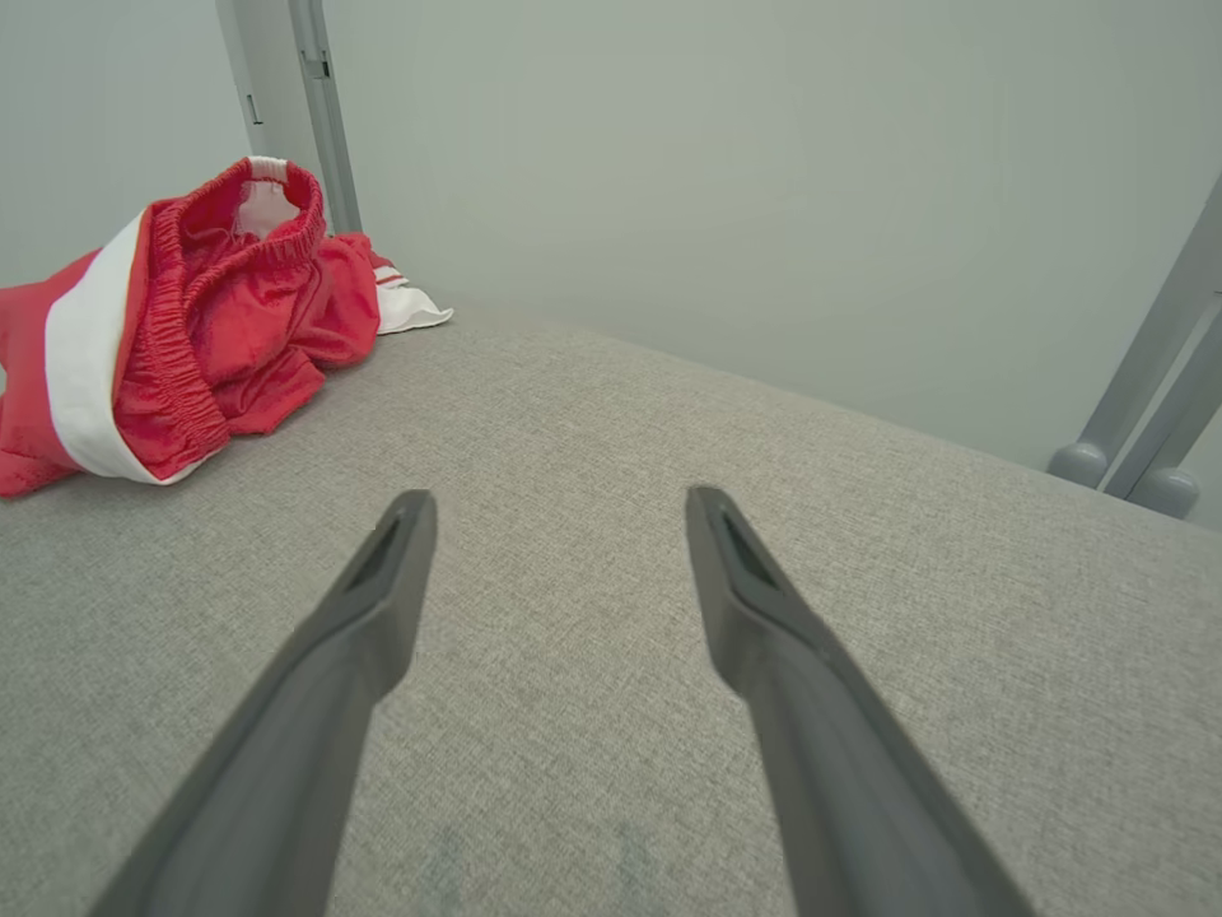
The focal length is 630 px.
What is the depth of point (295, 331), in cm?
35.1
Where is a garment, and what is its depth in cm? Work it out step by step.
Pixel: (158, 331)
Endpoints: (122, 230), (235, 436)
Size in the image = sqrt((235 - 122)**2 + (436 - 230)**2) = 235 px
Real size ~ 11.5 cm
Depth = focal length * real size / size in the image = 630 * 11.5 / 235 = 30.8 cm
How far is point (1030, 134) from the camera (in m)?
0.47
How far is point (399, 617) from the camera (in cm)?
8.5
